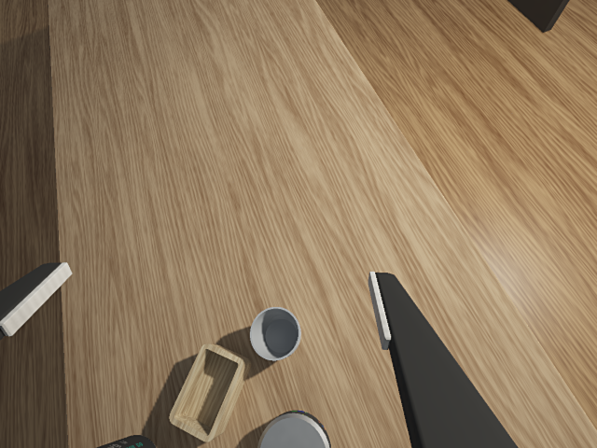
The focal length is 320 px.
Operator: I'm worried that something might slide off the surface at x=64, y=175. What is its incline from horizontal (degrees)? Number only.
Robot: 0
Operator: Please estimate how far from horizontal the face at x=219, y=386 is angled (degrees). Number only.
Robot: 0
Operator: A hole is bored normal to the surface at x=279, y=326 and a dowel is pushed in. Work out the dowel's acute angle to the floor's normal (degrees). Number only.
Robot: 0
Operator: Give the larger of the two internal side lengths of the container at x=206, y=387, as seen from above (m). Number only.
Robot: 0.084
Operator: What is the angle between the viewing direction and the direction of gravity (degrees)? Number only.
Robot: 24
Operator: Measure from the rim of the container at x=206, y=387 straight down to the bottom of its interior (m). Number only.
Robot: 0.032
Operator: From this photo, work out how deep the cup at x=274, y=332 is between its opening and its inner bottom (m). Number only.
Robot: 0.045
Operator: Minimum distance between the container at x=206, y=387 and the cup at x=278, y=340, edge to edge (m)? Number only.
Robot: 0.022
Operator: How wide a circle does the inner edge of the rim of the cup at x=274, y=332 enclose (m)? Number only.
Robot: 0.059
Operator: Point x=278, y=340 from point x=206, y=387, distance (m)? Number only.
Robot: 0.112
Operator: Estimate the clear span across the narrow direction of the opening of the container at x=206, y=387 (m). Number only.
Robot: 0.049
